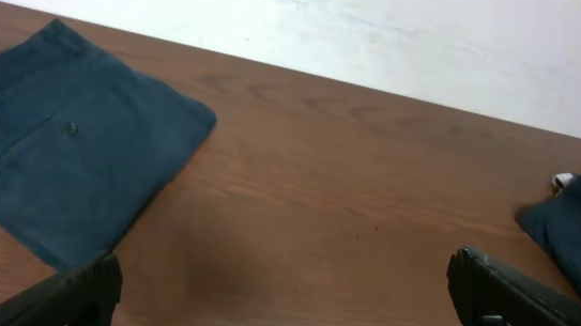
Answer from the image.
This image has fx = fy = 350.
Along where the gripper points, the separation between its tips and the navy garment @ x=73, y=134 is 27.0 cm.
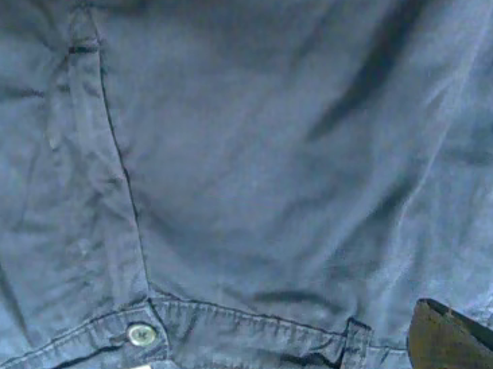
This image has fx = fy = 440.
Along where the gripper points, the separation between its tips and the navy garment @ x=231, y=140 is 13.3 cm.
